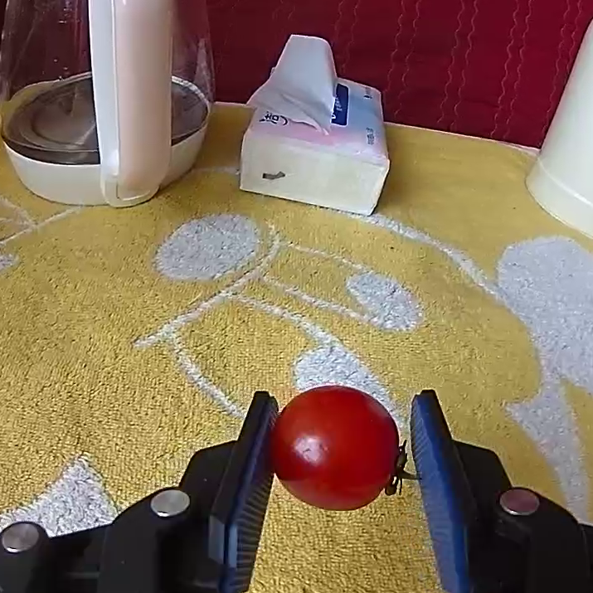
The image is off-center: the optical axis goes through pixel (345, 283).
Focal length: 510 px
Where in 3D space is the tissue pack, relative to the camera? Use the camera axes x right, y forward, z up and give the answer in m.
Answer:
-0.018, 0.308, 0.083
